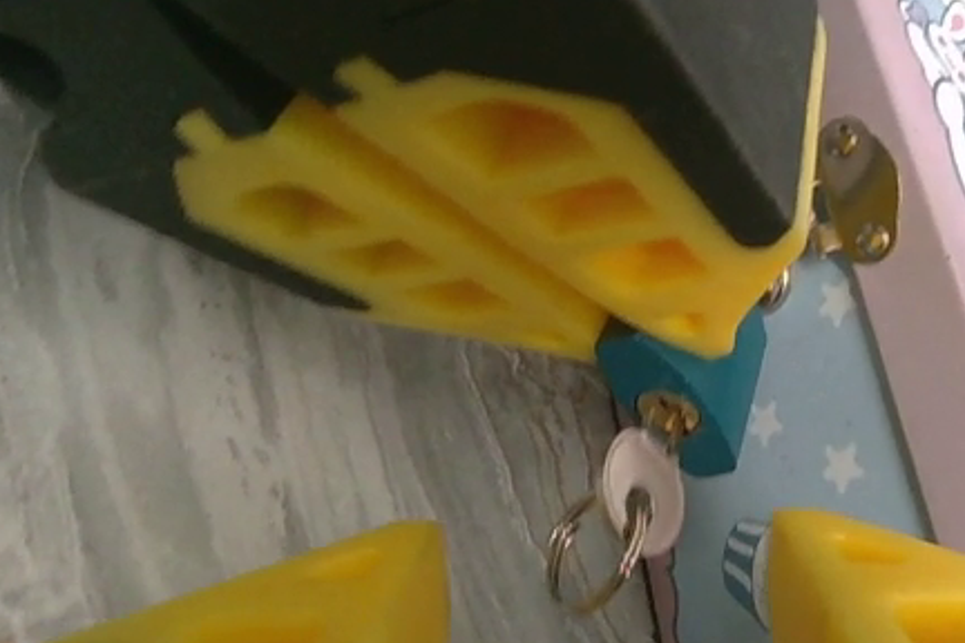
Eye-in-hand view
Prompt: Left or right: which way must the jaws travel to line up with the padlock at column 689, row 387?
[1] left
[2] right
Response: 2

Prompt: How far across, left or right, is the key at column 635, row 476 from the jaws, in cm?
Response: Right by 0.5 centimeters.

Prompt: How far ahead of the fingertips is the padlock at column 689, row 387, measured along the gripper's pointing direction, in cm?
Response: 2.1 centimeters.

